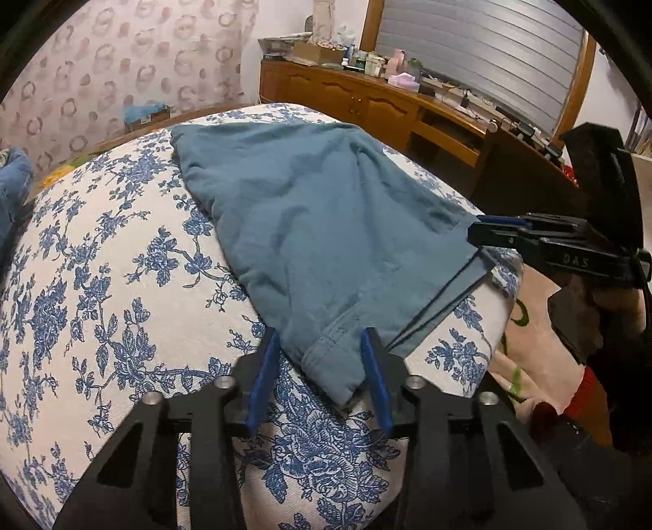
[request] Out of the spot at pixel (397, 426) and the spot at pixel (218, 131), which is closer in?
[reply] the spot at pixel (397, 426)
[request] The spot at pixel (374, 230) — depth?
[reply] 18.1 cm
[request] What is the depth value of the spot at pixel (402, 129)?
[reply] 108.2 cm
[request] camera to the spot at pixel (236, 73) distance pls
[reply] 144.0 cm
